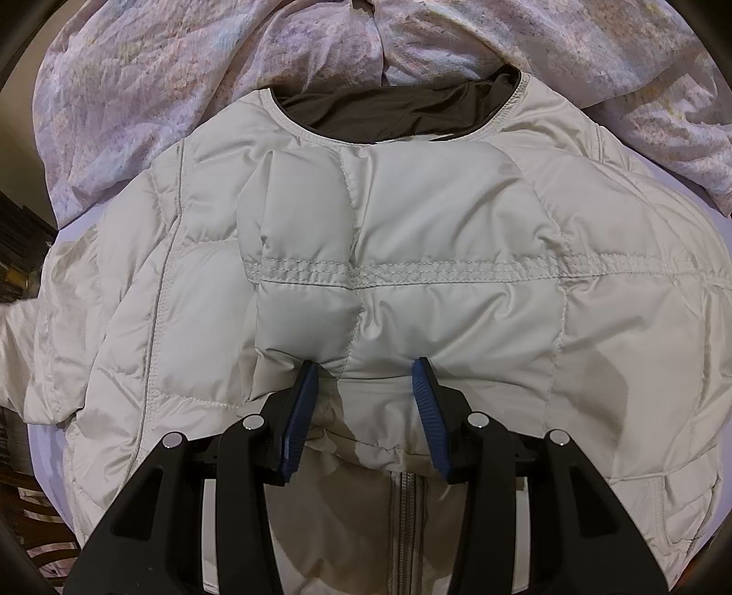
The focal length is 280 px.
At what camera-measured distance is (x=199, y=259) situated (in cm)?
14.3

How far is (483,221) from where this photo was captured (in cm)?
10.7

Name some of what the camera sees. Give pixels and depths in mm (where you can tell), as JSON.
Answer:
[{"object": "puffy cream jacket", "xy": [411, 256], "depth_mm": 106}, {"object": "zipper", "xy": [405, 526]}, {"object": "table", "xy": [45, 439]}]

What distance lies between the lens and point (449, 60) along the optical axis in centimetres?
15.7

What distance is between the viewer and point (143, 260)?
0.154 meters

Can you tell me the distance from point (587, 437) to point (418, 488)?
80mm

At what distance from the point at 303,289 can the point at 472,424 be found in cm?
7.2

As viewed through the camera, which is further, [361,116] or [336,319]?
[361,116]

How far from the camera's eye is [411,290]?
0.340 ft

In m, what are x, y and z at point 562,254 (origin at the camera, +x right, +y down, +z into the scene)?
(0.086, -0.019, 0.101)

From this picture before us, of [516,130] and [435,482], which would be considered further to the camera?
[516,130]

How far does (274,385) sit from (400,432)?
54mm

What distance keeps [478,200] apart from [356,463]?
12.3 centimetres

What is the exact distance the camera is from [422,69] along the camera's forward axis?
17.0 centimetres

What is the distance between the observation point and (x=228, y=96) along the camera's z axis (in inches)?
7.31

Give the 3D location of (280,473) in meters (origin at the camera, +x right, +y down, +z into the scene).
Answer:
(-0.022, 0.046, 0.060)

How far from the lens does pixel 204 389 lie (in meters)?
0.118

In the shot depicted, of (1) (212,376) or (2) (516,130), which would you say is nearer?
(1) (212,376)
